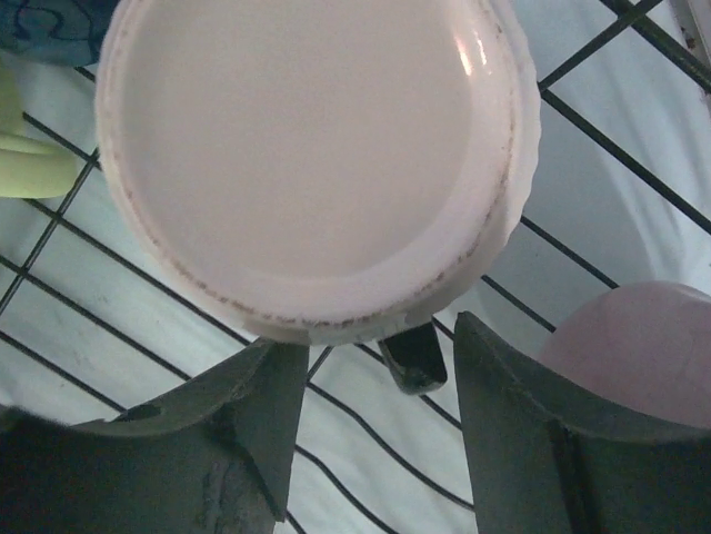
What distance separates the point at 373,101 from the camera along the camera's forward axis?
0.083 m

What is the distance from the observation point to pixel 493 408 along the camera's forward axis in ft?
0.304

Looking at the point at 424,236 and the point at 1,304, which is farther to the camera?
the point at 1,304

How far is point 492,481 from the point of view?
0.093 m

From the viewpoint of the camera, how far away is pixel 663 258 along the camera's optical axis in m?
0.206

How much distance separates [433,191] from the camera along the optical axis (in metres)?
0.086

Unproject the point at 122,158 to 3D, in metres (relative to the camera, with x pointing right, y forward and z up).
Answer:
(-0.041, 0.086, 0.019)

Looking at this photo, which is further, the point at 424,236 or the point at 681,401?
the point at 681,401

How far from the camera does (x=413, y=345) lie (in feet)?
0.414

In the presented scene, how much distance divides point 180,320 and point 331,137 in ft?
0.490

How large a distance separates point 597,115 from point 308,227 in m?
0.168

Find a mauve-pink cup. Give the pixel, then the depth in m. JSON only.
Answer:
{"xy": [688, 350], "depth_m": 0.129}

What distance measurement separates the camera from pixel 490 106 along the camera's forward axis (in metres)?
0.083

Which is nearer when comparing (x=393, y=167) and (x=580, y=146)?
(x=393, y=167)

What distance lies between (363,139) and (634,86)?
0.565 ft

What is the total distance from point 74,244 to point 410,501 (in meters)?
0.184

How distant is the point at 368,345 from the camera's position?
0.209 metres

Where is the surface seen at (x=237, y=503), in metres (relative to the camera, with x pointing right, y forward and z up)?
(-0.018, 0.076, -0.037)
